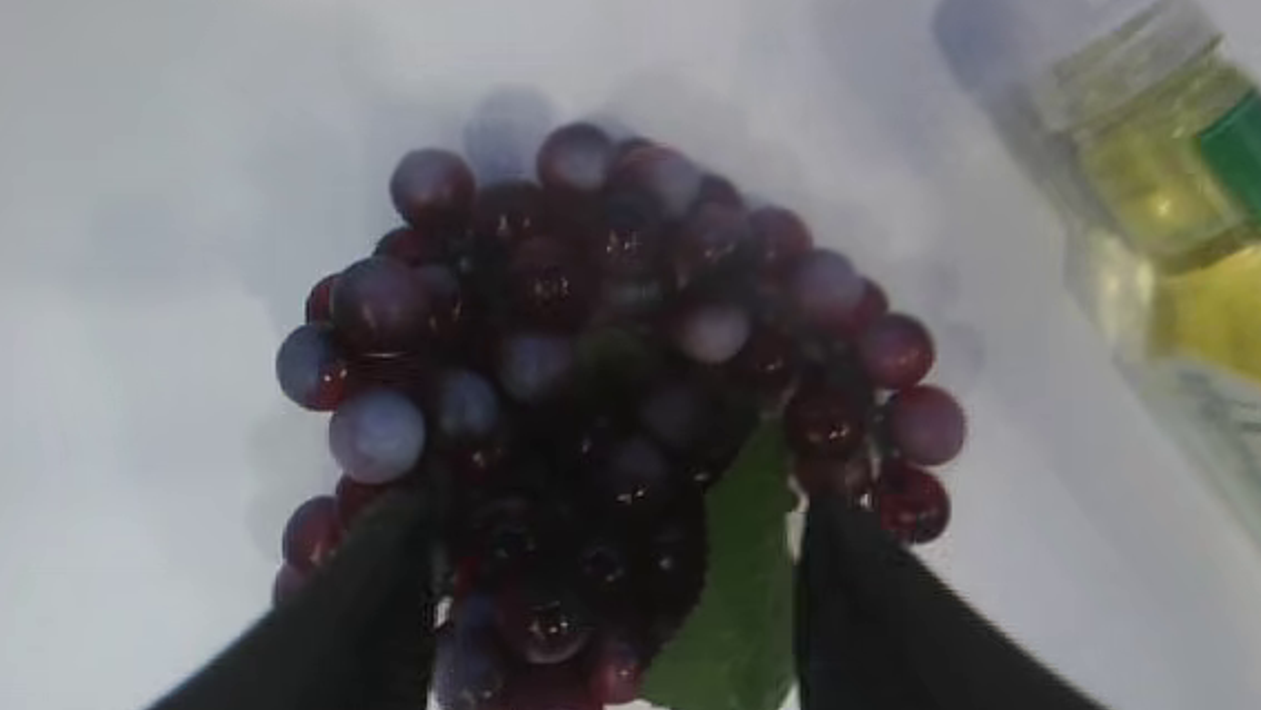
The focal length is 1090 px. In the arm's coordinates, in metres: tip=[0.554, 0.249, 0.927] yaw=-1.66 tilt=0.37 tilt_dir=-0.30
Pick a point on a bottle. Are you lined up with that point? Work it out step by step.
Bottle: pixel (1190, 225)
Going straight down, the gripper lands at: (566, 429)
Gap right in the picture ≈ 0.142 m
Gap up in the picture ≈ 0.045 m
Picture right, in the arm's axes = (cos(yaw), sin(yaw)) = (cos(-1.66), sin(-1.66)) = (-0.089, -0.996)
Picture up, in the arm's axes = (-sin(yaw), cos(yaw)) = (0.996, -0.089)
Move = gap right × picture right + gap up × picture up = 0.142 × (-0.089, -0.996) + 0.045 × (0.996, -0.089) = (0.032, -0.145) m
Goal = tip + move = (0.554, 0.249) + (0.032, -0.145) = (0.586, 0.104) m
Length of the move = √(0.032² + (-0.145)²) = 0.148 m
Lined up (within 0.02 m)? 0.148 ≥ 0.02, so no
